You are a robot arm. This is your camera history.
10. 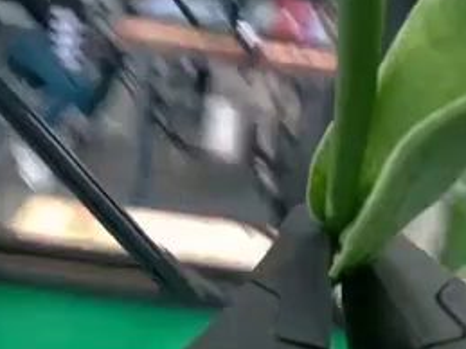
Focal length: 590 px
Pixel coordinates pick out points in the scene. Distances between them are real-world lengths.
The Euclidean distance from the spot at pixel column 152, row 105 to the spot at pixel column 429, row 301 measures 76.3 inches.
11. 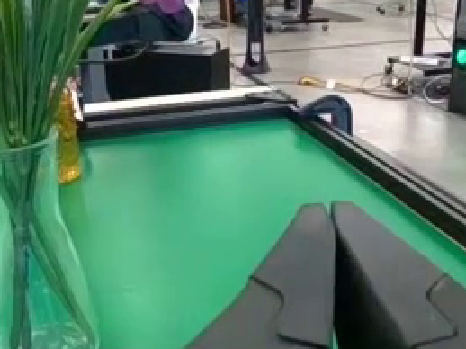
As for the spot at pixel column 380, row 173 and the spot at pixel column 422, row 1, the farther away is the spot at pixel column 422, row 1.
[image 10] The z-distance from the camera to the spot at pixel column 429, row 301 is 2.7 inches.
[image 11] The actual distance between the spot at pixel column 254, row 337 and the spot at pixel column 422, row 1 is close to 180.4 inches.
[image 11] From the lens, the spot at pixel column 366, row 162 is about 24.3 inches away.
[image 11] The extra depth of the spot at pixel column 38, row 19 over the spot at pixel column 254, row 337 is 9.3 inches.
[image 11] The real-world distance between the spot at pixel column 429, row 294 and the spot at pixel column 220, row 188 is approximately 20.7 inches.
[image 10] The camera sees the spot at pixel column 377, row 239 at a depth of 3.3 inches.
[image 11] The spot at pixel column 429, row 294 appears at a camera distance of 2.7 inches.
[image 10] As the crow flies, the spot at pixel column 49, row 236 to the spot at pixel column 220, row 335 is 26.6 inches.
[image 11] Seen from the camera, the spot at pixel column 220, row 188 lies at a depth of 23.4 inches.
